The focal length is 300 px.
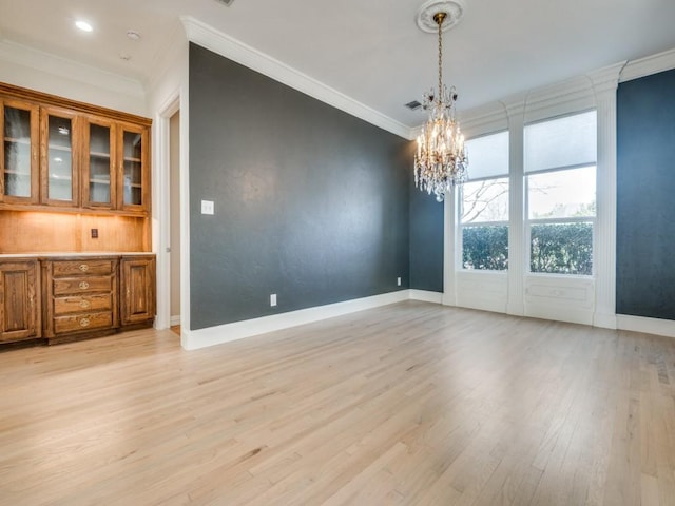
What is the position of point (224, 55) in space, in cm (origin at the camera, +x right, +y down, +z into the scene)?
(-113, -196, 303)

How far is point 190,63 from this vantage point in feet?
9.25

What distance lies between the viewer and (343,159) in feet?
14.2

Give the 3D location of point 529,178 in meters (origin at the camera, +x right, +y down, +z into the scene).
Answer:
(2.73, -1.05, 4.32)

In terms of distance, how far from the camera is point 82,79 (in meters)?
3.45

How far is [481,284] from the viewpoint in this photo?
473cm

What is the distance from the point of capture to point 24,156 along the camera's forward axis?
9.95ft

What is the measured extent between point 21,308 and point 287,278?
8.05 ft

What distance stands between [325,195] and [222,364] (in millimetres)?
2421

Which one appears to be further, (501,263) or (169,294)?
(501,263)

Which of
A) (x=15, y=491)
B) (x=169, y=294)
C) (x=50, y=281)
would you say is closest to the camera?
(x=15, y=491)

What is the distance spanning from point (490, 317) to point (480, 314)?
0.19 metres

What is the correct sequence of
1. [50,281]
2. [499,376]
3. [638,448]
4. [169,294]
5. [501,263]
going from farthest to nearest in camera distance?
[501,263] → [169,294] → [50,281] → [499,376] → [638,448]

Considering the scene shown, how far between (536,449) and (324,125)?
386cm

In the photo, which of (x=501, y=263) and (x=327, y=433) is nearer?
(x=327, y=433)

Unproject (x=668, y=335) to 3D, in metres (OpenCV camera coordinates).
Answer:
(3.61, 0.90, 3.33)

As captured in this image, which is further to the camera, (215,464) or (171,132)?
(171,132)

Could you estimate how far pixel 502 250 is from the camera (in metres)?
4.59

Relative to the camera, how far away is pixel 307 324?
3.78m

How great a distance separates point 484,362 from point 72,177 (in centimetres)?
449

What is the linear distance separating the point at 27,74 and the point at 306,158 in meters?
2.97

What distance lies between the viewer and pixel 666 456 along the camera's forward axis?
143cm

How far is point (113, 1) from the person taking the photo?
2.52 meters
